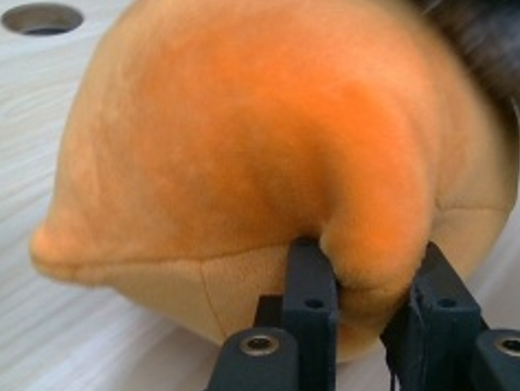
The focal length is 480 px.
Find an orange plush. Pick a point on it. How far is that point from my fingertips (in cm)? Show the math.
Where the fingertips would meet: at (358, 280), depth ≈ 11.4 cm
Orange plush: at (284, 119), depth ≈ 10.0 cm
Forward = object depth - fingertip depth = 10.0 - 11.4 = -1.4 cm
Right of the fingertips ≈ -1.7 cm
Down from the fingertips ≈ -3.4 cm
Total distance = sqrt(forward^2 + right^2 + down^2) = sqrt((-1.4)^2 + (-1.7)^2 + (-3.4)^2) = 4.1 cm
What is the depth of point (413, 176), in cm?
8.3
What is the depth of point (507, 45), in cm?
10.5
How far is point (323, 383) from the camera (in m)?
0.08
